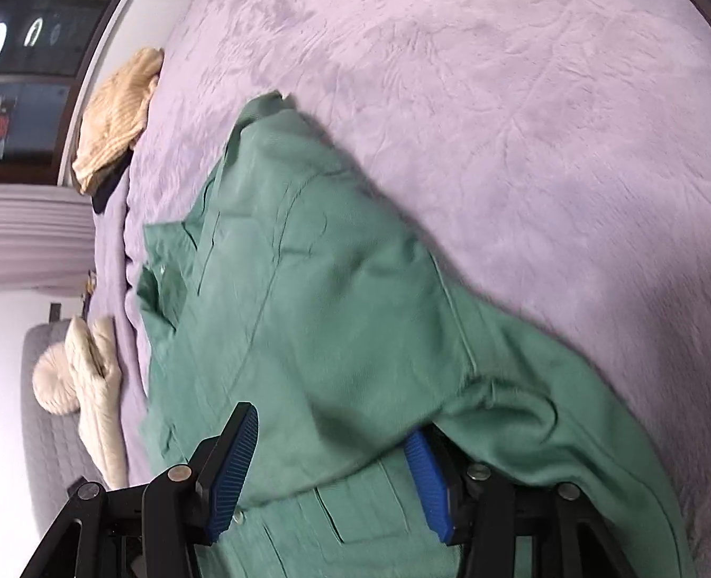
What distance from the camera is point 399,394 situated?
0.113 m

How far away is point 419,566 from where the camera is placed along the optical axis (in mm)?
97

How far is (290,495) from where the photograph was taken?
0.162 meters

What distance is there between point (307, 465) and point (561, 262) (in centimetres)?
14.5

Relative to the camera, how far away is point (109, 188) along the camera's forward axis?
78.9 centimetres

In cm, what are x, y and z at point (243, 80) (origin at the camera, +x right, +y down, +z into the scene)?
(-9.4, -19.2, 23.9)

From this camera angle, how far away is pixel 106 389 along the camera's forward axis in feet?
1.423

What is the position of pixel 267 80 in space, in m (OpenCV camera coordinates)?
(-0.063, -0.165, 0.210)

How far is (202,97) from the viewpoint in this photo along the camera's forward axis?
332 mm

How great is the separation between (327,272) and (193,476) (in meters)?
0.093

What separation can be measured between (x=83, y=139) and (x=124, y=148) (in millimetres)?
221

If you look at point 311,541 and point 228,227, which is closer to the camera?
point 311,541

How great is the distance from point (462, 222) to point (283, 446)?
0.465 feet

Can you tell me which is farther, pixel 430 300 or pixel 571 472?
pixel 430 300

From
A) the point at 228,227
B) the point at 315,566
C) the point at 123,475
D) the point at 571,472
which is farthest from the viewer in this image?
the point at 123,475

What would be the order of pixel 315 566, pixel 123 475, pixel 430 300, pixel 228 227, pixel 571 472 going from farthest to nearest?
1. pixel 123 475
2. pixel 228 227
3. pixel 315 566
4. pixel 430 300
5. pixel 571 472

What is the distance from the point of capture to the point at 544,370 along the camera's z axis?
0.086 metres

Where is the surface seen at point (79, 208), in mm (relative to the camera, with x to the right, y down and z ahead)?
(-1532, -520, 1313)

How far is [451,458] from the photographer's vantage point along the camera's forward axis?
84 millimetres

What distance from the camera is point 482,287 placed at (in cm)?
10.8

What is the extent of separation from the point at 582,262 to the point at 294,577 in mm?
235

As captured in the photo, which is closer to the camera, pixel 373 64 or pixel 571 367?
pixel 571 367

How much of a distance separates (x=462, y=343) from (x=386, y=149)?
91 millimetres
